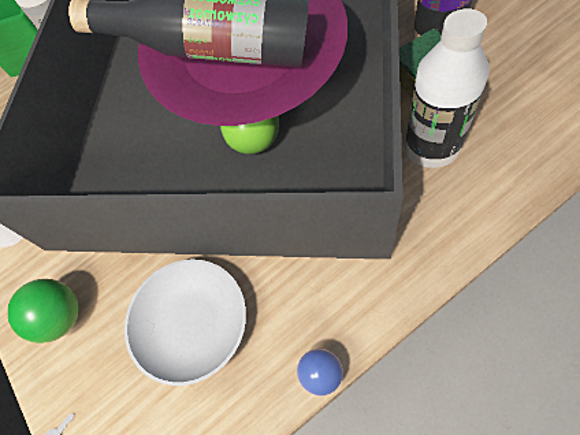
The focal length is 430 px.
Input: Can you tell how far the bowl located at column 185, row 322 is from the camera (cm)?
Output: 42.3cm
Input: Depth reading at the ball located at column 319, row 372 (cm)?
Output: 35.1cm
Input: How far would I have to move to get from the bottle located at column 203, row 25 to the bowl located at column 185, row 322 in a straight line (cm)?
Output: 28.8cm
